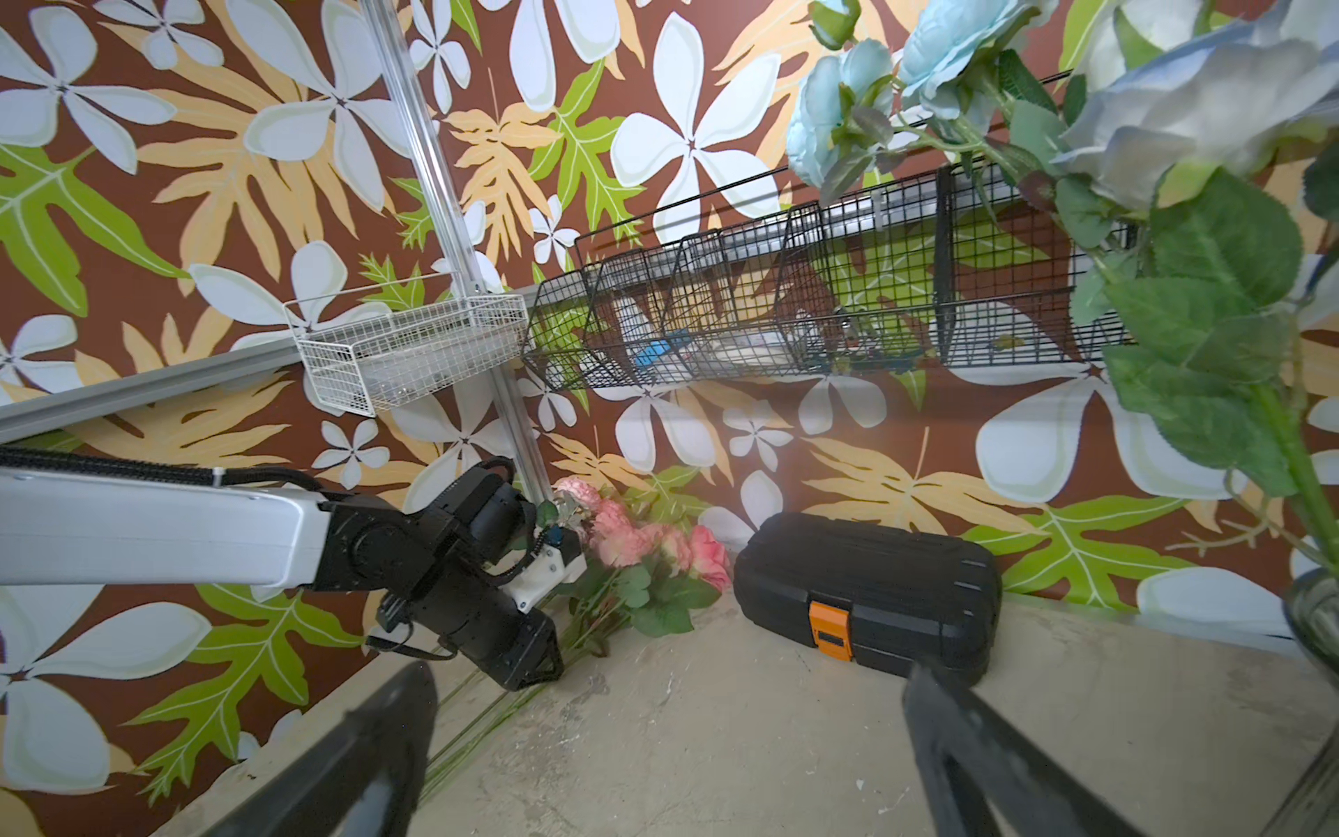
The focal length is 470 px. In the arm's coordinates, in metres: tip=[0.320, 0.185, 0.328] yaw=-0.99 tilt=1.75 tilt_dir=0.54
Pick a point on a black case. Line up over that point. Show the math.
Black case: at (913, 585)
Where the gripper would land: below the picture
Gap right in the picture ~ 0.179 m
Gap up in the picture ~ 0.307 m
Picture right, in the arm's axes = (cos(yaw), sin(yaw)) = (cos(-0.99), sin(-0.99)) = (0.549, -0.836)
Picture up, in the arm's axes = (-sin(yaw), cos(yaw)) = (0.836, 0.549)
Move = gap right * picture right + gap up * picture up = 0.179 * (0.549, -0.836) + 0.307 * (0.836, 0.549) = (0.355, 0.019) m
Goal = tip + move = (0.320, 0.185) + (0.355, 0.019) = (0.675, 0.204) m
Distance to move = sqrt(0.355**2 + 0.019**2) = 0.356 m
Lined up to begin with (within 0.02 m)? 0.356 >= 0.02, so no
